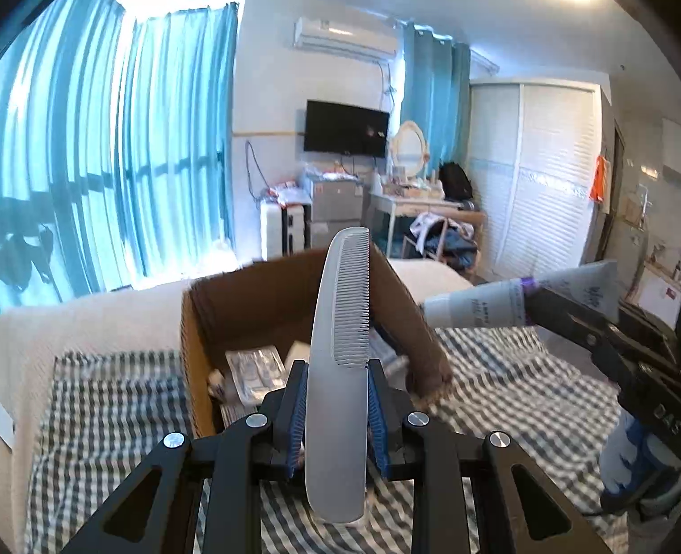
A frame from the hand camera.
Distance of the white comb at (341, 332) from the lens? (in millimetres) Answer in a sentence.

The camera sees the white comb at (341, 332) at a depth of 115 millimetres.

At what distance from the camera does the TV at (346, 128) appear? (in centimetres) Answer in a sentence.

The camera is separated from the TV at (346, 128) by 195.8 centimetres.

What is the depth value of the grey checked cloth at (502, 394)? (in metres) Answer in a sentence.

The grey checked cloth at (502, 394) lies at roughly 0.345 metres from the camera.

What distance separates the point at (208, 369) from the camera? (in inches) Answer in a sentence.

The distance from the camera to the point at (208, 369) is 12.1 inches.

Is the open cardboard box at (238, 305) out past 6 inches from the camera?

Yes.

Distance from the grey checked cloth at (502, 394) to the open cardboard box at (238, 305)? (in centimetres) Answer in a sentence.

In the real scene, the open cardboard box at (238, 305) and the grey checked cloth at (502, 394) are separated by 41.6 centimetres, point to point.

